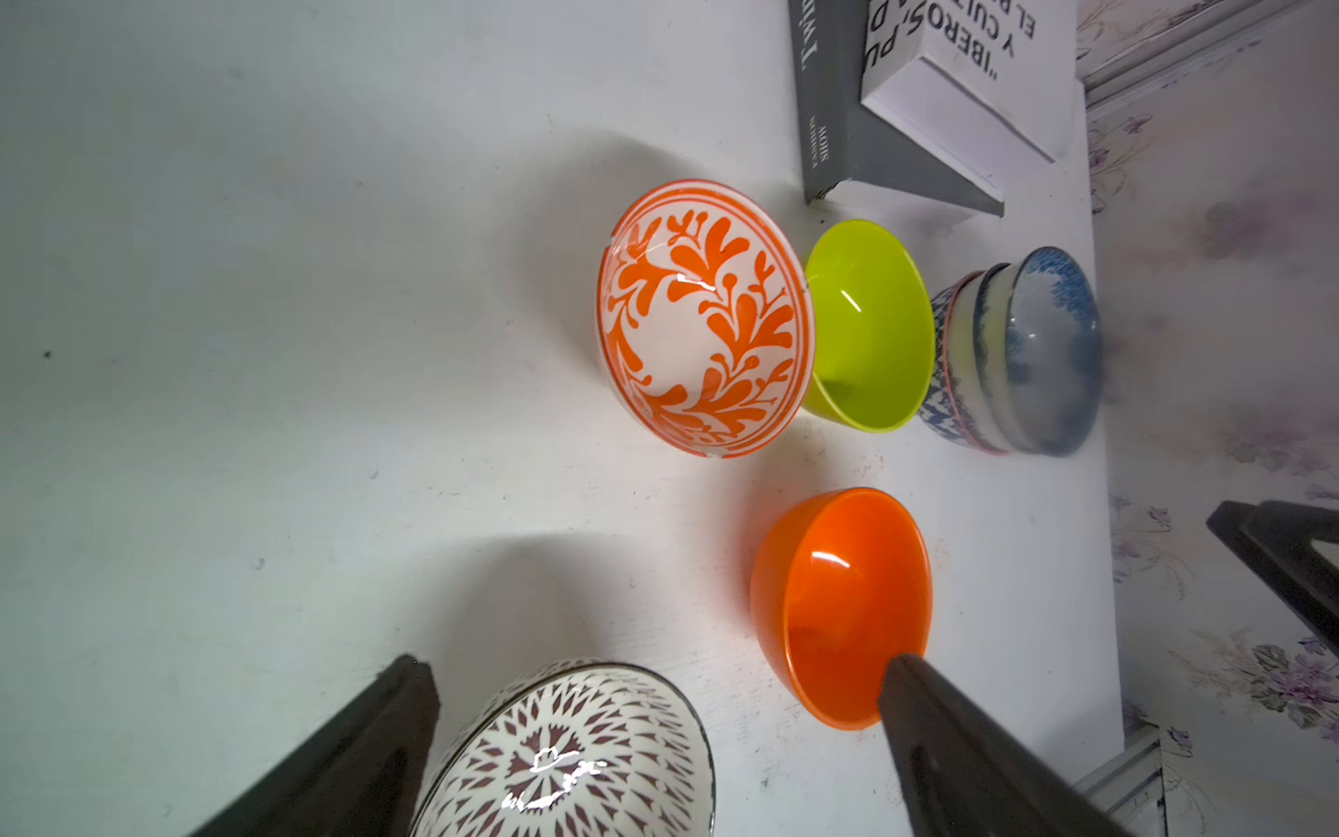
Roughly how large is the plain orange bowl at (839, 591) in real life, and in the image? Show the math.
True span ≈ 11.1 cm
Edge pixels: (823, 494), (864, 727)
Apparent span = √((864 - 823)² + (727 - 494)²) = 237 px
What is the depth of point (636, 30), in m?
0.263
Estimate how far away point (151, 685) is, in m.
0.157
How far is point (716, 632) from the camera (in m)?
0.264
